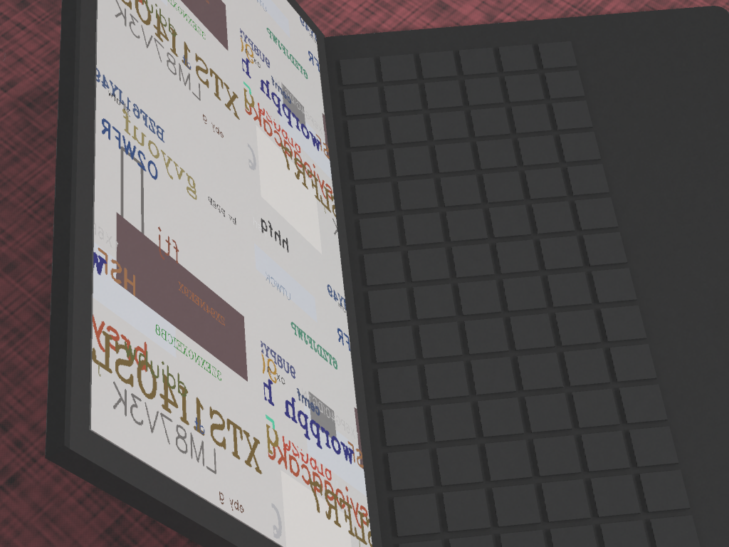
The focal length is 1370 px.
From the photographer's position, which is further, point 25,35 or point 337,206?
point 25,35

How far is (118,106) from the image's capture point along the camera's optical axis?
0.445m

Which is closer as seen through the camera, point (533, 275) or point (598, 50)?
point (533, 275)

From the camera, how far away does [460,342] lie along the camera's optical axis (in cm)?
56.2

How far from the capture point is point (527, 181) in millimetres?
608

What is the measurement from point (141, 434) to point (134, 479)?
0.015 m

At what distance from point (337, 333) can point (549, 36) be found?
205 millimetres

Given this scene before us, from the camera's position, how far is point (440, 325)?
1.857 feet

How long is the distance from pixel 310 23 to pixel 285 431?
9.79 inches

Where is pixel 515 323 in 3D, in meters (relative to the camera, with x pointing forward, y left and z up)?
(0.566, -0.062, -0.020)

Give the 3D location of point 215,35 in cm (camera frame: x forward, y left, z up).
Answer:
(53.9, 5.9, 9.3)

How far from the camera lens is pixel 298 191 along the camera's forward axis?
0.561 m

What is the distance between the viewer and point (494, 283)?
0.578 metres

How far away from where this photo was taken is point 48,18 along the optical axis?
0.688 meters

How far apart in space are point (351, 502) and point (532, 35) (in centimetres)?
26.9

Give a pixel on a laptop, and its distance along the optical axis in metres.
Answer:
(394, 276), 0.580 metres

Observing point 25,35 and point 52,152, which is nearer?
point 52,152

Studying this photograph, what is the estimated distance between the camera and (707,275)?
0.580 m
